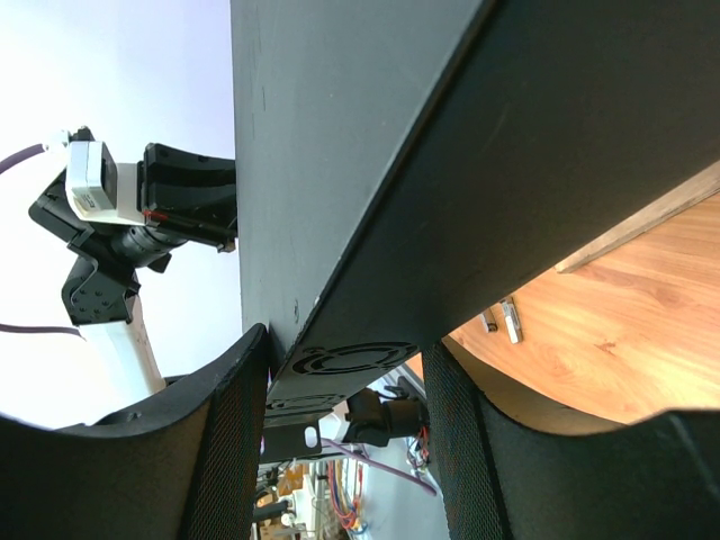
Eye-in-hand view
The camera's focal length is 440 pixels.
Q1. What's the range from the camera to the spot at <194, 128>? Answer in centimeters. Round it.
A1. approx. 84 cm

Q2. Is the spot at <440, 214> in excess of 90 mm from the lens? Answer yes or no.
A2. no

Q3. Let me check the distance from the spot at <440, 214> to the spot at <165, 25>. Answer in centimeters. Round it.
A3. approx. 93 cm

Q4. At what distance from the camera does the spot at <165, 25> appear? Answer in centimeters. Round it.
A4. approx. 79 cm

